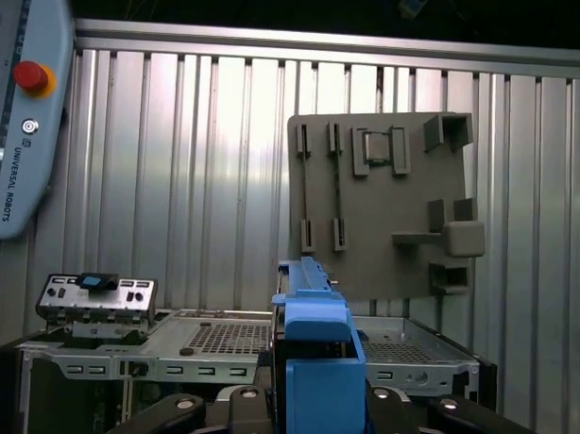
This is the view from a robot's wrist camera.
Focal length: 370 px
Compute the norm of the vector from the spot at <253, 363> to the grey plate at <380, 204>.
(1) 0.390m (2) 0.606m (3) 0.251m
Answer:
3
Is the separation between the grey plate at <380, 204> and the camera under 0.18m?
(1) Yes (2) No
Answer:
2
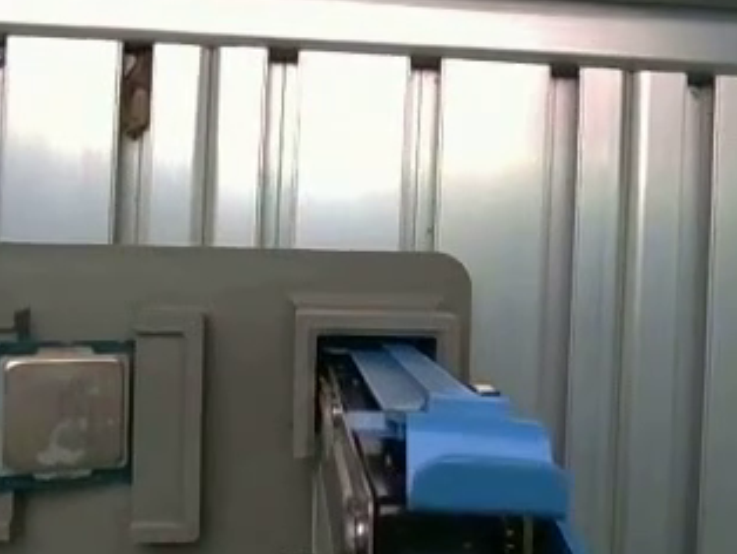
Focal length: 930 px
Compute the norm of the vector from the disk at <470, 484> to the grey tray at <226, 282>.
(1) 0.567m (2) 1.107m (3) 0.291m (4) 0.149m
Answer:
4
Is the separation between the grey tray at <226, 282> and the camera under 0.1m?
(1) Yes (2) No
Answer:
2
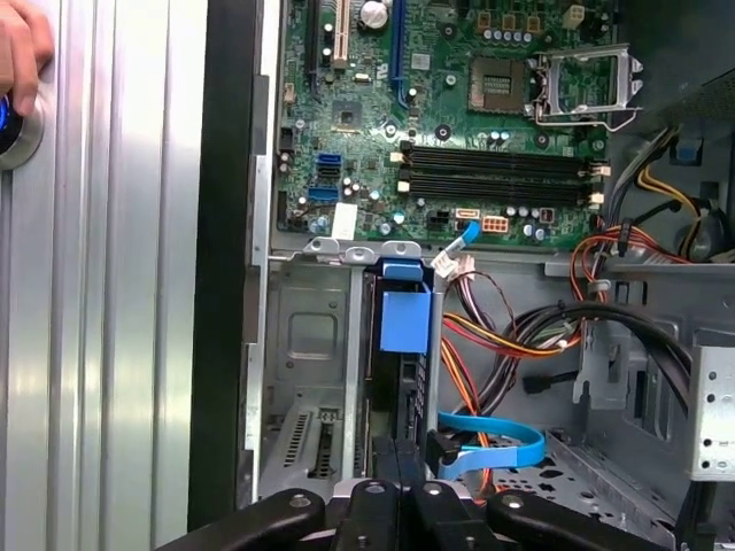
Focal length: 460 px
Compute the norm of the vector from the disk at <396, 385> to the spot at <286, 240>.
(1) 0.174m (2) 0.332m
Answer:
1
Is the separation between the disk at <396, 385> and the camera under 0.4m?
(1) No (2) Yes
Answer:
2
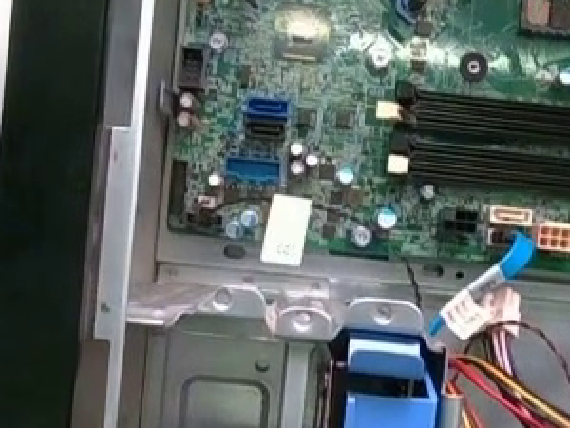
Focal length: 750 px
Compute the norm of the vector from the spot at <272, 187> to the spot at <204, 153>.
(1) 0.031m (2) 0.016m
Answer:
1
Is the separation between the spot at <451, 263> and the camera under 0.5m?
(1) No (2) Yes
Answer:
2
